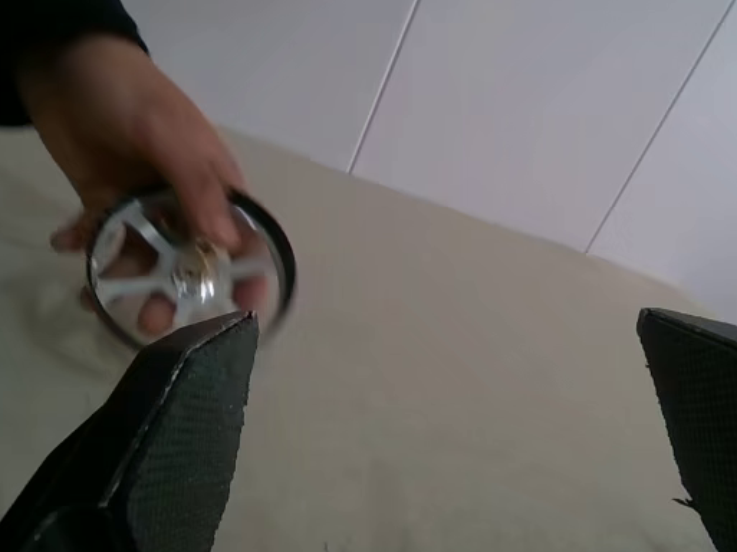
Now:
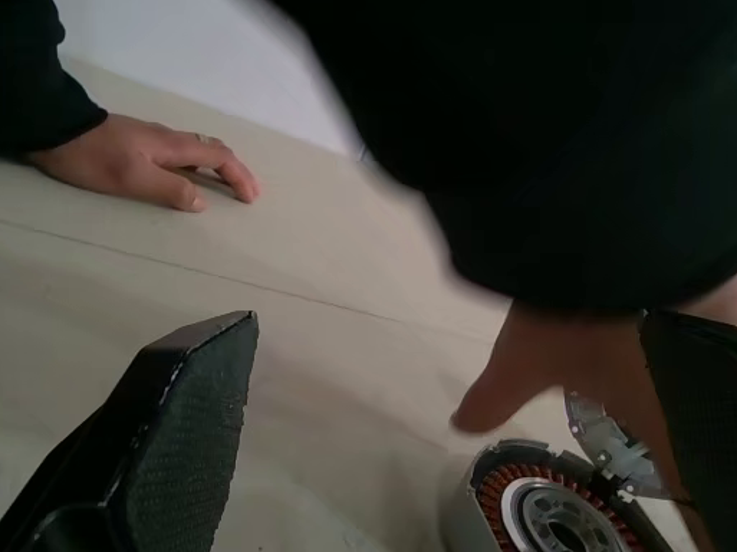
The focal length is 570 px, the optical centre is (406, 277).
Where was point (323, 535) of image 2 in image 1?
[307, 546]
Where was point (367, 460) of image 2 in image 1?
[350, 470]
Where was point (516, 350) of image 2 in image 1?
moved
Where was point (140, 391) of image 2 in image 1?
on the gripper
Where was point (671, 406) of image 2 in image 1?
on the gripper
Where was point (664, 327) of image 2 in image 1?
on the gripper
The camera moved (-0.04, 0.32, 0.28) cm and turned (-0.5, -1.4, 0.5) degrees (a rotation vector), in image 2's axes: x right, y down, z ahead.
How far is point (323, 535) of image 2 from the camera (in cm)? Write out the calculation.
Match in image 1: (307, 546)
Lens distortion: small
With the camera's turn undone = (307, 546) rotated by (0.5, 1.4, -0.5) degrees = (324, 540)
Shift in y = 540 − 535 = 5 px, too small to triangulate
Depth ≈ 20.7 cm
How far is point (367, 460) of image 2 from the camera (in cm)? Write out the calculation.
Match in image 1: (350, 470)
Lens distortion: small
With the camera's turn undone = (350, 470) rotated by (0.5, 1.4, -0.5) degrees = (366, 464)
Shift in y = 464 − 460 = 4 px, too small to triangulate
Depth ≈ 25.0 cm
